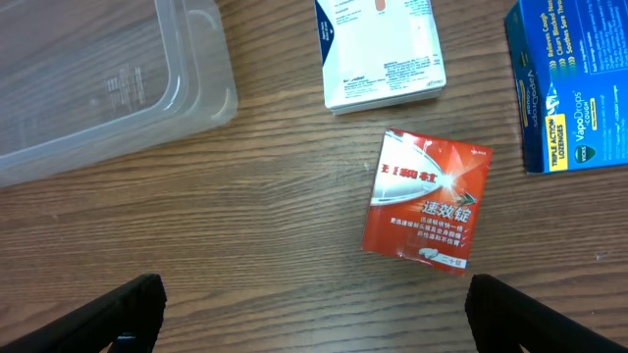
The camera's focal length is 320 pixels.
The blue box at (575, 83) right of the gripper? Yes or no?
yes
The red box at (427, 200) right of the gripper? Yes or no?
yes
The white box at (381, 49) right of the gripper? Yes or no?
yes
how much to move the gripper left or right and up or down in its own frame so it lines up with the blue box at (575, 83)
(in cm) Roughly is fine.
right 16 centimeters, up 4 centimeters
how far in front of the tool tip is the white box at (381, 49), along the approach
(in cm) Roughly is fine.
15 centimeters
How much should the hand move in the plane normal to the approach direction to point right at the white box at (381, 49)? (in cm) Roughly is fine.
right 5 centimeters, up 6 centimeters
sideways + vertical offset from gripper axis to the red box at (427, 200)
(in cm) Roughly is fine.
right 8 centimeters, down 3 centimeters
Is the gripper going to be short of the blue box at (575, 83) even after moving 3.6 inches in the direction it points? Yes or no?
yes
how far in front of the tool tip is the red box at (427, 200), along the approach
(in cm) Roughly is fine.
11 centimeters
